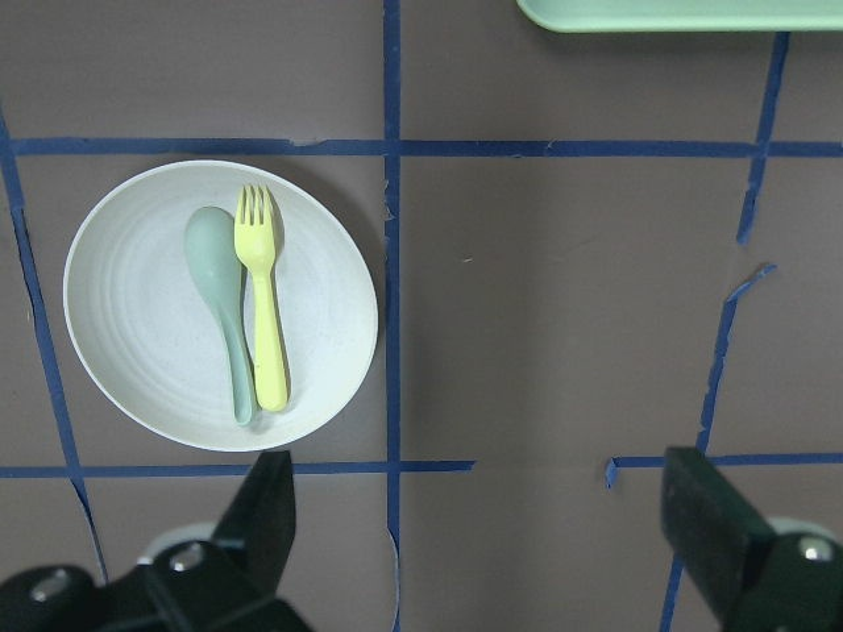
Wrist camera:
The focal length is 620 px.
Q: Someone sees this photo reflected in a mirror. Which half, left or right, should they look at to find the fork at <253, 227>?
A: right
Q: From the viewpoint of someone looking out from the camera, is the fork at <253, 227> on their left or right?
A: left
